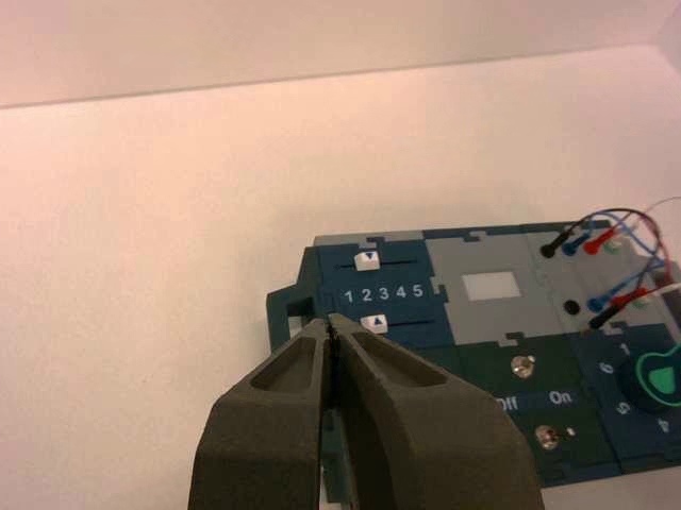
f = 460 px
> Determine whether the point at (210, 115) is positioned at a distance of less than 94 cm from the camera. Write 1 for yes and 0 for no.
1
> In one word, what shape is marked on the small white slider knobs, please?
Triangle
> How much extra depth does the point at (145, 132) have over the point at (475, 247)? Use cm. Digits only.
10.2
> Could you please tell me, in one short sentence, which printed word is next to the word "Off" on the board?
The word "On" is next to the word "Off".
> The point at (300, 400) vs the point at (596, 166): is the first one farther from the camera? Write 1 for yes and 0 for no.
0
> Which is the more distant of the point at (329, 106) and the top slider at (366, 258)?
point at (329, 106)
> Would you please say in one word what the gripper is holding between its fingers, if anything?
Nothing
